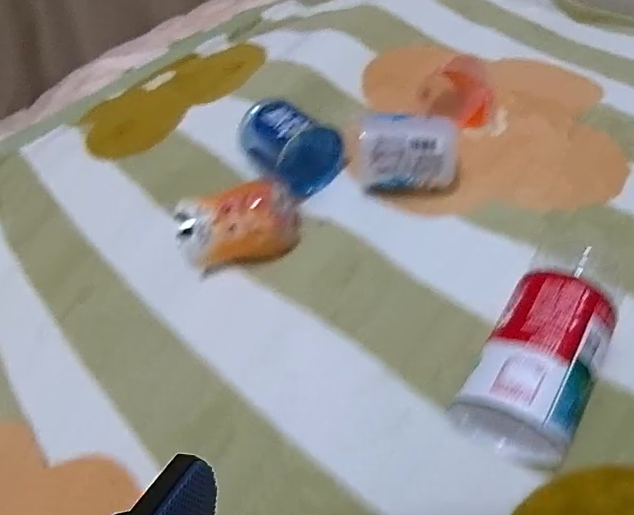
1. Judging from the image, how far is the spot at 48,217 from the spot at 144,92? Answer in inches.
7.6 in
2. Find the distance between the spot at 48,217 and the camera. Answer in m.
0.493 m
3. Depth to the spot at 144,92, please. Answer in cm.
58.3 cm
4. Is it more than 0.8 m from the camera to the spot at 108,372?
No
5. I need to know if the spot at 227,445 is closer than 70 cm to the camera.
Yes
